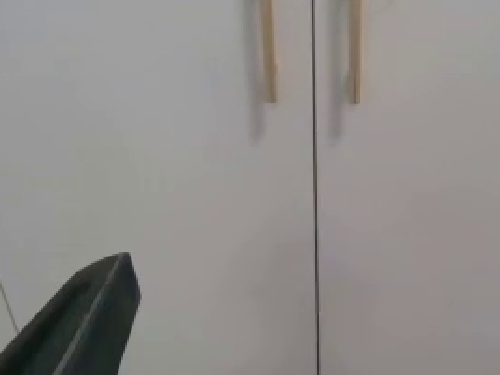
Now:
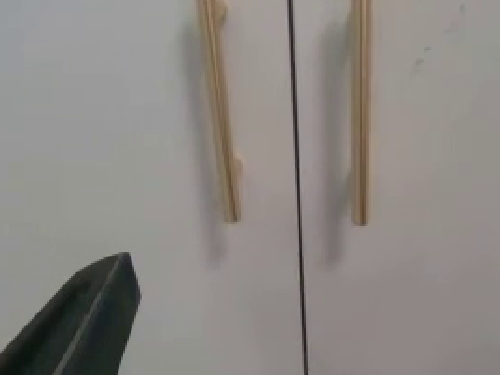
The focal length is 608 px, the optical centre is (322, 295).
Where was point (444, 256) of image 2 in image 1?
[407, 134]
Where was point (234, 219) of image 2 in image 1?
[272, 100]
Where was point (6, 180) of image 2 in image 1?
[126, 74]
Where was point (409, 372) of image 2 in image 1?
[385, 224]
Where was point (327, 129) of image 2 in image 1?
[333, 43]
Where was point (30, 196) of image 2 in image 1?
[140, 86]
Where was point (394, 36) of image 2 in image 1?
out of view
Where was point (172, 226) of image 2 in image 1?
[231, 109]
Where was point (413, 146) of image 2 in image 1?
[386, 55]
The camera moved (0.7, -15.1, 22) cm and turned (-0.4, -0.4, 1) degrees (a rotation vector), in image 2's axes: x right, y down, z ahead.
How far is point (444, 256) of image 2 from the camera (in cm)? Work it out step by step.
Match in image 1: (407, 134)
Lens distortion: small
With the camera's turn undone = (407, 134) rotated by (0.4, 0.4, -1) degrees = (409, 128)
Shift in y = 128 − 256 = -128 px
Pixels from centre = 128 − 295 = -167 px
Depth = (focal length × move down − pixels from centre × move ahead) ÷ shift = (608 × (-15.1) − (-167) × 22) ÷ (-128) = (-9180.8 − (-3674)) ÷ (-128) = -5506.8 ÷ (-128) = 43.0 cm
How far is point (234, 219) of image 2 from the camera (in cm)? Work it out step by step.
Match in image 1: (272, 100)
Lens distortion: small
With the camera's turn undone = (272, 100) rotated by (0.4, 0.4, -1) degrees = (273, 96)
Shift in y = 96 − 219 = -123 px
Pixels from centre = 96 − 295 = -199 px
Depth = (focal length × move down − pixels from centre × move ahead) ÷ shift = (608 × (-15.1) − (-199) × 22) ÷ (-123) = (-9180.8 − (-4378)) ÷ (-123) = -4802.8 ÷ (-123) = 39.0 cm
